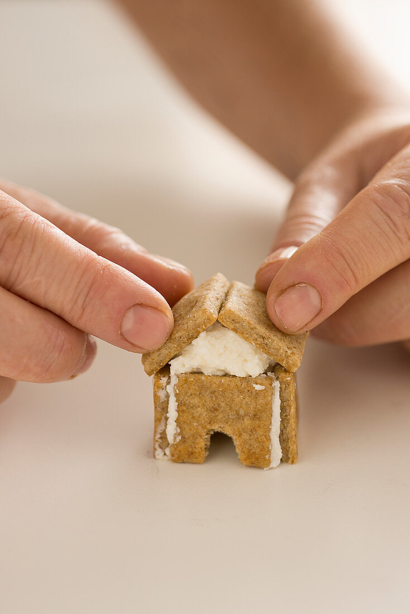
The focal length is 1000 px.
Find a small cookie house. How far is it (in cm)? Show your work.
Pixel: (225, 378)
Opposite edges: (218, 273), (243, 463)
Span in the image = sqrt((243 - 218)^2 + (463 - 273)^2) = 192 px
True span ≈ 5.0 cm
Distance = focal length * true span / span in the image = 1000 * 5.0 / 192 = 26.0 cm
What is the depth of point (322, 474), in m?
0.26
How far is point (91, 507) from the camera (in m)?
0.25
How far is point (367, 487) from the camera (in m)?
0.26
